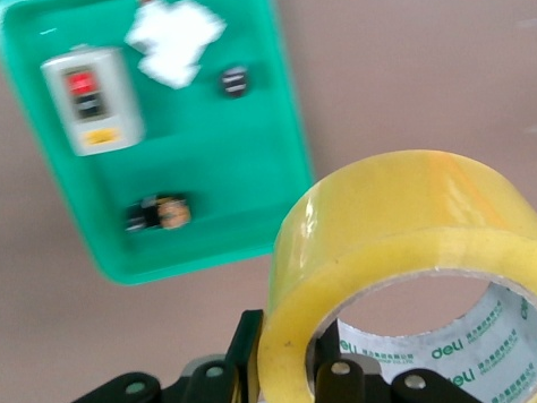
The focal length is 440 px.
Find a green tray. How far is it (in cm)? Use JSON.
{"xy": [235, 153], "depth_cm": 50.1}
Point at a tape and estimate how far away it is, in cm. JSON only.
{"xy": [393, 217], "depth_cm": 12.1}
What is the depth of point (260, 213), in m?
0.53
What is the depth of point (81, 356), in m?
0.58
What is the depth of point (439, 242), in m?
0.12
